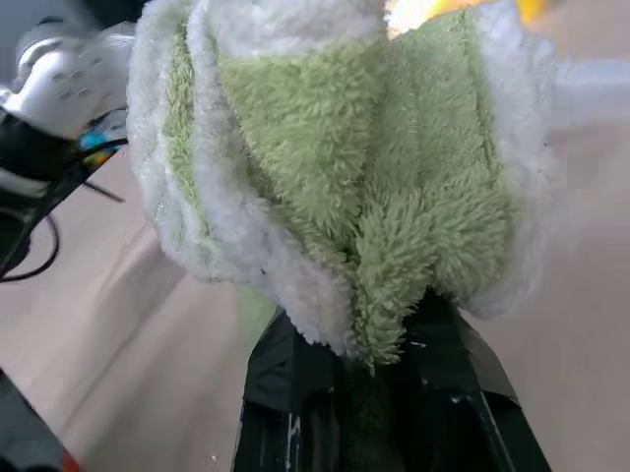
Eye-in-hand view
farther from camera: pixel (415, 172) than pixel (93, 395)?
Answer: No
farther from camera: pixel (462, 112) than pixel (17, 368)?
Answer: No
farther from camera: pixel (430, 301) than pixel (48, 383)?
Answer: No
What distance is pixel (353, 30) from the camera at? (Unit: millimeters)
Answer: 57 mm or so.
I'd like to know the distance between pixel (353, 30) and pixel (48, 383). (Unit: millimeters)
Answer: About 372 mm, straight-line.
